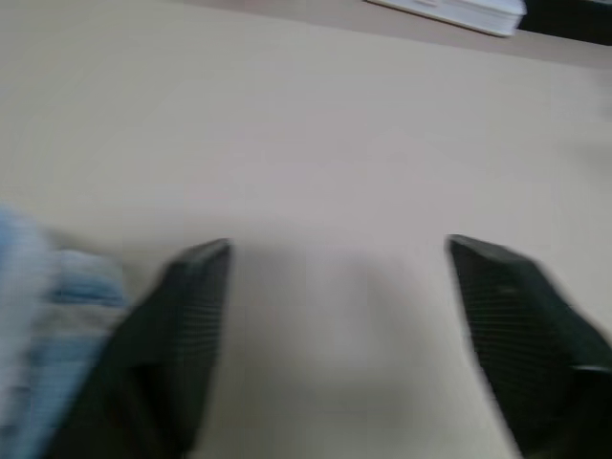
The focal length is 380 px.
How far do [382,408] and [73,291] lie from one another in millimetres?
83

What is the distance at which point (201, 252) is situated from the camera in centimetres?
8.3

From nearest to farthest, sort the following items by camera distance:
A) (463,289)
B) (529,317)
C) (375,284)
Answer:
(529,317)
(463,289)
(375,284)

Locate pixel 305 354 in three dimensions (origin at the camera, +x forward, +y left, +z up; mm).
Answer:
(105, -1, -35)

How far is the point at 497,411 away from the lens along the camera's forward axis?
7.5cm

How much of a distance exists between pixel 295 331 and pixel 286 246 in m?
0.035

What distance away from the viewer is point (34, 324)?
0.276ft

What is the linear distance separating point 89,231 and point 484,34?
0.430 m

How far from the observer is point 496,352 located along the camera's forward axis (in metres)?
0.077

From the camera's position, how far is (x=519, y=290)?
2.77 inches

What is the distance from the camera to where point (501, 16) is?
0.401 meters

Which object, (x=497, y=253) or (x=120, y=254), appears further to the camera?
(x=120, y=254)

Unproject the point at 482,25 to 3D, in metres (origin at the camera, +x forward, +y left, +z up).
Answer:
(0.397, -0.191, 0.216)

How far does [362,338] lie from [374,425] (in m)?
0.026

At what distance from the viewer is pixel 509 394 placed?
7.3 cm

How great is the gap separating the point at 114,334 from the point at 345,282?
0.264 feet

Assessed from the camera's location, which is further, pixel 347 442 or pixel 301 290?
pixel 301 290

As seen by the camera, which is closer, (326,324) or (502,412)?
(502,412)

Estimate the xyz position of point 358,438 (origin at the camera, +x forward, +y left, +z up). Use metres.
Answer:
(0.087, -0.013, -0.048)

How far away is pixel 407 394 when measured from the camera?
9.6cm

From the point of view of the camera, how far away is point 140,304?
0.215ft

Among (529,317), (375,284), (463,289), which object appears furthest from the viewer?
(375,284)

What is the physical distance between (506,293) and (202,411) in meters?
0.062
